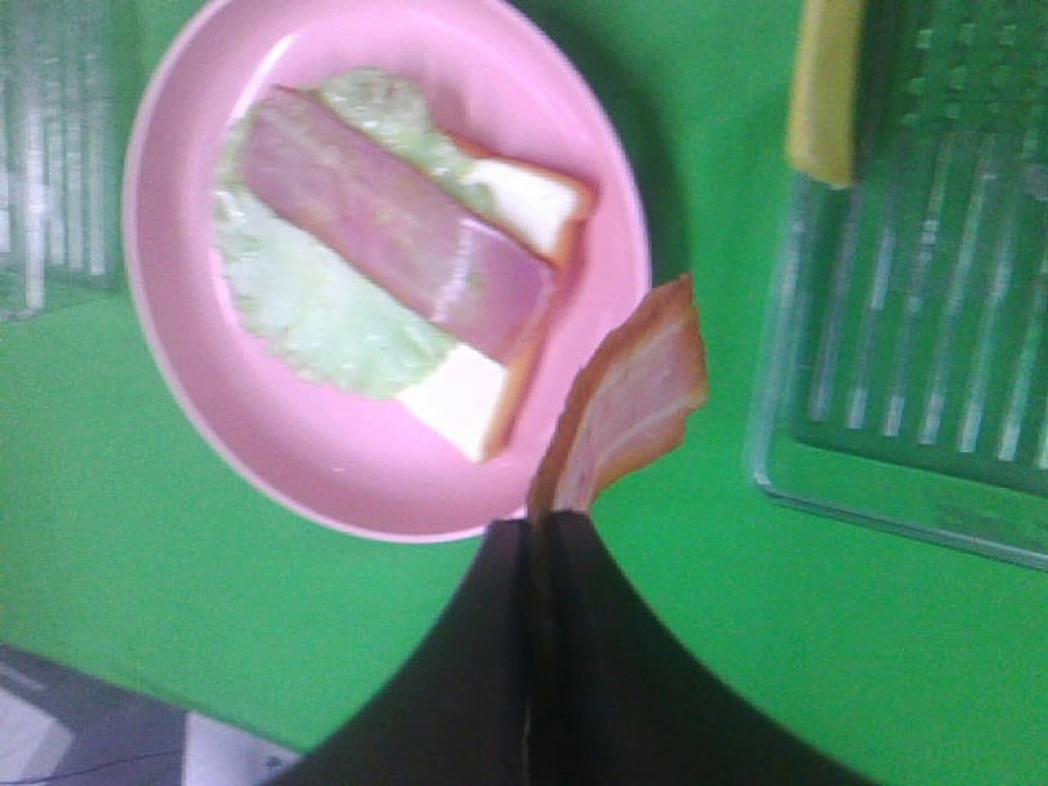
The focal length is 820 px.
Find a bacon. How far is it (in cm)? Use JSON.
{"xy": [333, 180], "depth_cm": 28.9}
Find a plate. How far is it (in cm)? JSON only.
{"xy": [347, 459], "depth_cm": 33.2}
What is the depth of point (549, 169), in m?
0.28
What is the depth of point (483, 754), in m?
0.06
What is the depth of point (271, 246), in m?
0.30
